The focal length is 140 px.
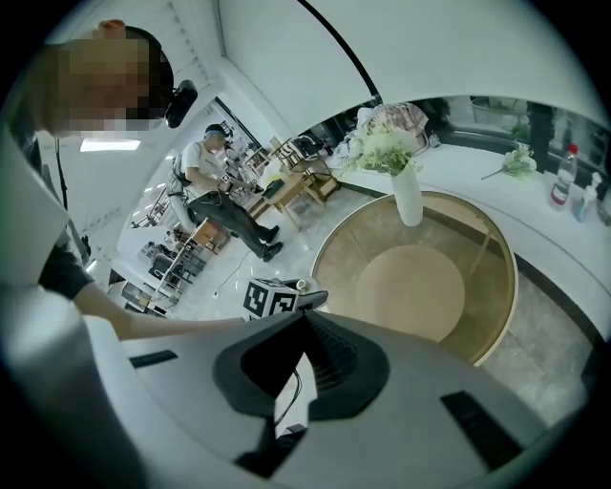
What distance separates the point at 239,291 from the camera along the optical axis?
1.773 metres

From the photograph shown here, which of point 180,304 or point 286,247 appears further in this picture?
point 180,304

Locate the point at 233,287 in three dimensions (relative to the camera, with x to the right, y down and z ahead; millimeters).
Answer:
(-1050, 674, 1944)

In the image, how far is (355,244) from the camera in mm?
654

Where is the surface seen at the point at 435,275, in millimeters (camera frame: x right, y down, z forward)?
(534, 140, 460)

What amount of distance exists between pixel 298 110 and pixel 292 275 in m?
1.899

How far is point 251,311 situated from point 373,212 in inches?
23.01

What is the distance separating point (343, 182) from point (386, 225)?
1.181m

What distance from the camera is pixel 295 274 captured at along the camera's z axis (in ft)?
4.305

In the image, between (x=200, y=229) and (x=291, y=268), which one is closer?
(x=291, y=268)

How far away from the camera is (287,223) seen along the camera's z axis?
2.049 metres

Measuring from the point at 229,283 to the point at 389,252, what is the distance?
226.7 cm

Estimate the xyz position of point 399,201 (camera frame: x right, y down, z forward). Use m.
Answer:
(0.260, -0.110, 0.346)

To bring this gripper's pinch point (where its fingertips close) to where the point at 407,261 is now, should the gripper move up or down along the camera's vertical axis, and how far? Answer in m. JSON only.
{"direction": "down", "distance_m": 0.038}

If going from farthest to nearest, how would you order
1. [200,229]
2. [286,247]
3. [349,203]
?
1. [200,229]
2. [286,247]
3. [349,203]

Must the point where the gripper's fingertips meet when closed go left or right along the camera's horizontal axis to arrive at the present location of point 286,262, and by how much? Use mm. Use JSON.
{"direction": "left", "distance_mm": 183}

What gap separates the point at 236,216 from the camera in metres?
1.492

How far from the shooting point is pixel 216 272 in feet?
9.103

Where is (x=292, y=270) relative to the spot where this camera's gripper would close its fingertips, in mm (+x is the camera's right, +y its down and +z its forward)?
(-111, 233, 1268)

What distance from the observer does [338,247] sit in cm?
61.8

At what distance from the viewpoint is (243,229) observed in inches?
62.45

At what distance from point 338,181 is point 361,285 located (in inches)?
56.15

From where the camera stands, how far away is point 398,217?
0.565m

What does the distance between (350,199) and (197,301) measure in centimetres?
354.0

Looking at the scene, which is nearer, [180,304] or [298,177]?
[298,177]

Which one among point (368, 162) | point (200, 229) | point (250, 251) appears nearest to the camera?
point (368, 162)

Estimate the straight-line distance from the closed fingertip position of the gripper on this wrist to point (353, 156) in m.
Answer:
0.343
